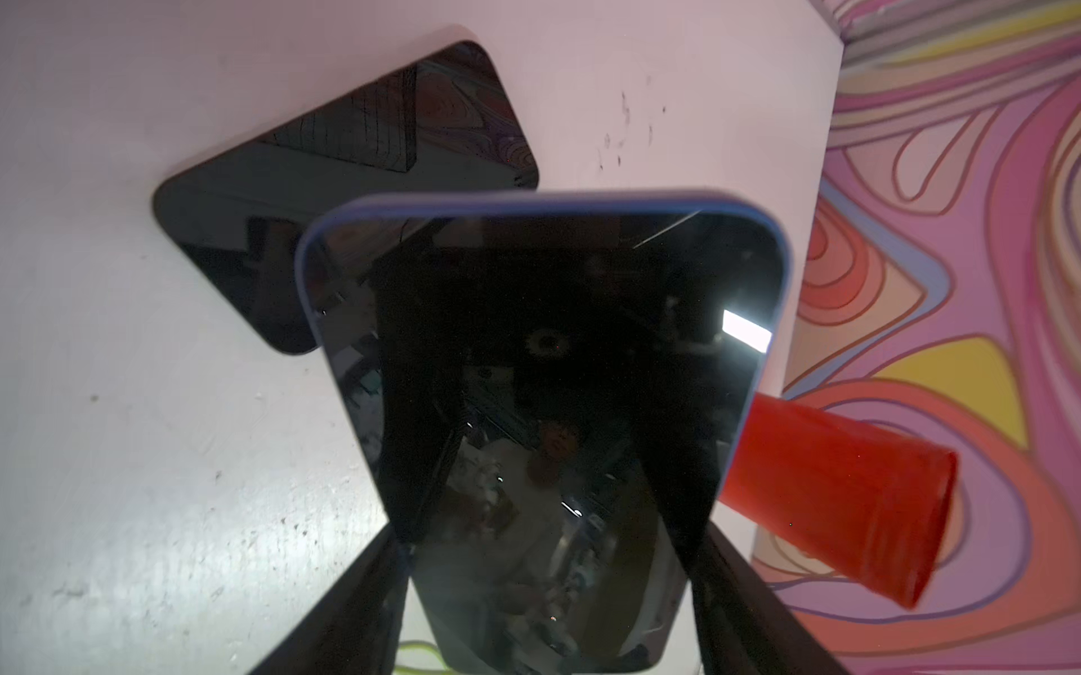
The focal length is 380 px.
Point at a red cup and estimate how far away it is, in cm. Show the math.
Position in the image: (846, 486)
Edge pixels: (817, 558), (864, 423)
Span in pixels = sqrt((864 - 817)^2 + (558 - 423)^2) = 143 px
Real span: about 10.0 cm
Depth = focal length * real span / span in pixels = 380 * 10.0 / 143 = 26.6 cm
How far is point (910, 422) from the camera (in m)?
0.389
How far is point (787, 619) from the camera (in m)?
0.064
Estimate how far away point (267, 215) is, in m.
0.146
